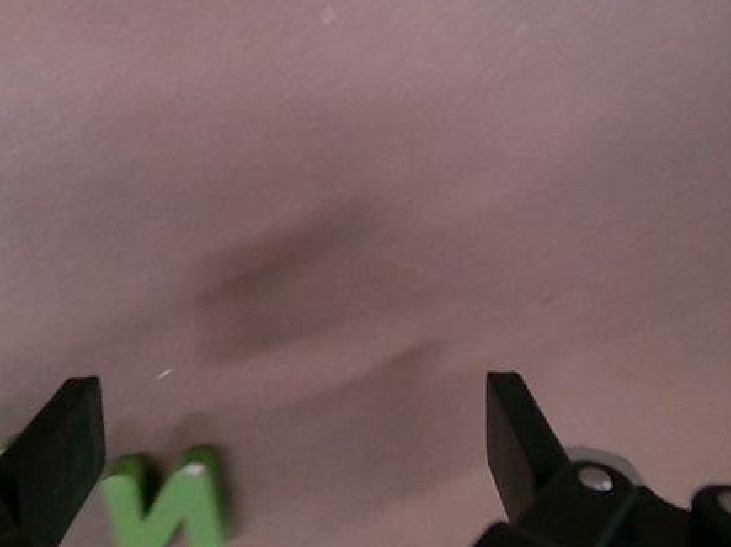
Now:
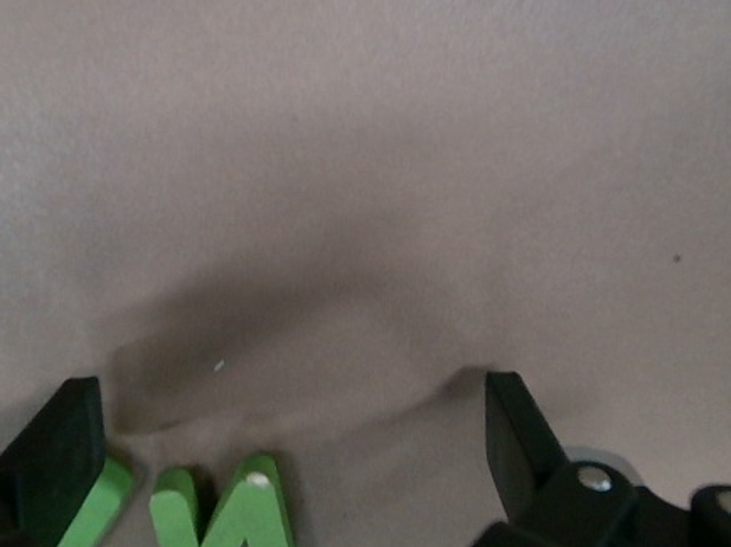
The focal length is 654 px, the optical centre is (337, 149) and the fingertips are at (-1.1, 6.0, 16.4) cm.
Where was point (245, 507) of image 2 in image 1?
[184, 491]
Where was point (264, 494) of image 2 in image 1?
[202, 480]
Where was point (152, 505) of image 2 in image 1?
[104, 488]
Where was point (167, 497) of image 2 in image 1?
[118, 481]
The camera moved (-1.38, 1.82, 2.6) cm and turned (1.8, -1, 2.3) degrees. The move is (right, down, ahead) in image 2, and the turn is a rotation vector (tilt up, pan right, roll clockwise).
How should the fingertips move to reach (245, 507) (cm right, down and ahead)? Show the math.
Match in image 1: (184, 491)
Lens distortion: small
Corrected for the turn = (184, 491) rotated by (-1.8, 1, -2.3) degrees = (208, 522)
Disparity in x = 208 - 245 = -37 px
Pixels from centre = 208 - 337 = -129 px
Depth = (focal length × move right - pixels from centre × move ahead) / disparity = (654 × (-1.38) - (-129) × 2.6) / (-37) = (-902.52 - (-335.4)) / (-37) = -567.12 / (-37) = 15.3 cm
Right of the camera = (x - centre x) × depth / focal length = (245 - 337) × 15.3 / 654 = -2.2 cm
Down from the camera = (y - centre y) × depth / focal length = (507 - 149) × 15.3 / 654 = 8.4 cm
Offset = (right, down, depth) - fingertips = (-2.2, 8.4, 15.3) - (-1.1, 6.0, 16.4) = (-1.1, 2.4, -1.1) cm
Between the fingers? no
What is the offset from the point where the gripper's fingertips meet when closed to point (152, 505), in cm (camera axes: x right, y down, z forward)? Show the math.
Match in image 1: (104, 488)
Lens distortion: small
Corrected for the turn = (104, 488) rotated by (-1.8, 1, -2.3) degrees = (127, 521)
Disparity in x = 127 - 152 = -25 px
Pixels from centre = 127 - 337 = -210 px
Depth = (focal length × move right - pixels from centre × move ahead) / disparity = (654 × (-1.38) - (-210) × 2.6) / (-25) = (-902.52 - (-546)) / (-25) = -356.52 / (-25) = 14.3 cm
Right of the camera = (x - centre x) × depth / focal length = (152 - 337) × 14.3 / 654 = -4.0 cm
Down from the camera = (y - centre y) × depth / focal length = (505 - 149) × 14.3 / 654 = 7.8 cm
Offset = (right, down, depth) - fingertips = (-4.0, 7.8, 14.3) - (-1.1, 6.0, 16.4) = (-2.9, 1.8, -2.1) cm
Between the fingers? maybe
